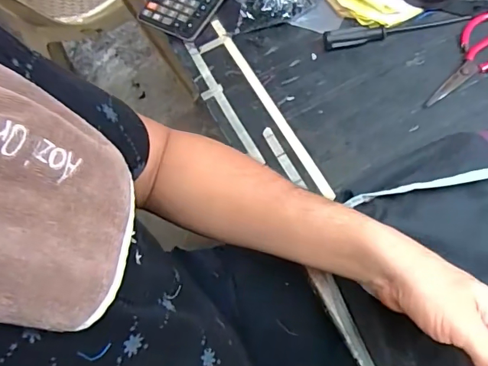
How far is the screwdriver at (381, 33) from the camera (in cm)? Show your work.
Edges: (323, 42), (472, 17)
True size across the view ≈ 21.4 cm
Size in pixels = √((472 − 323)² + (42 − 17)²) = 151 px
Focal length ≈ 460 px
Depth = focal length × true size ÷ size in pixels = 460 × 21.4 ÷ 151 = 65.2 cm
